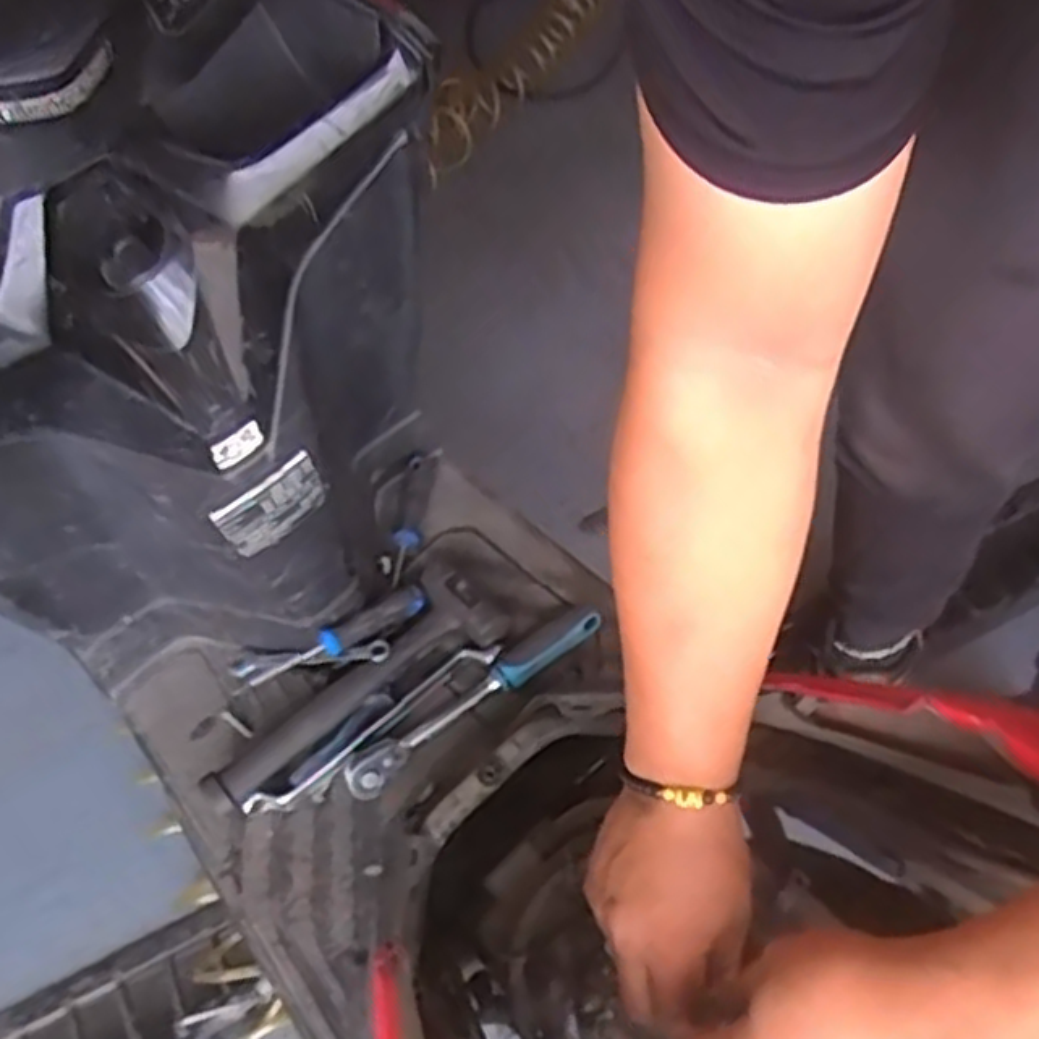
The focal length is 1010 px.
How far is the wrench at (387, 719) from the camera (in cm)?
83.4
